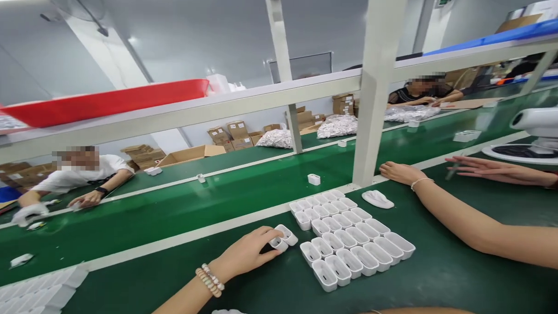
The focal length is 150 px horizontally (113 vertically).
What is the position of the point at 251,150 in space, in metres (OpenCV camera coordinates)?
(-0.219, -0.066, 1.134)

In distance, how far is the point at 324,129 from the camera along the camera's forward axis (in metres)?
1.164

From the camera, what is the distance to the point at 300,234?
1.290ft

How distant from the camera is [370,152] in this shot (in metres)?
0.459

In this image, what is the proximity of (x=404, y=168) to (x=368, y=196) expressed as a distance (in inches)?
7.77

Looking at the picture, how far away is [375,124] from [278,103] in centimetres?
25.5

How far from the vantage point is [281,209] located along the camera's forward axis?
0.475m

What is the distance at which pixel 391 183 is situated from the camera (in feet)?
1.824

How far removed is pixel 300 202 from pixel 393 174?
1.161 feet

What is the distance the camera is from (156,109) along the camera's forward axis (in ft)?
0.820

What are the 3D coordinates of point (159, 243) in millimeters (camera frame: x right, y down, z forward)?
(-347, 335, 373)

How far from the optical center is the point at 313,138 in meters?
1.164

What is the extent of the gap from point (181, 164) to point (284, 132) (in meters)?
0.874

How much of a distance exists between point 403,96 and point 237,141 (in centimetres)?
263.6

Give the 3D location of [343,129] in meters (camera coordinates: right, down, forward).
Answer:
(0.444, -0.256, 1.117)

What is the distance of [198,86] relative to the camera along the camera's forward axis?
27.2 cm

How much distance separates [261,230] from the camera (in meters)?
0.317

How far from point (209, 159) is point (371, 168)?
1023 mm
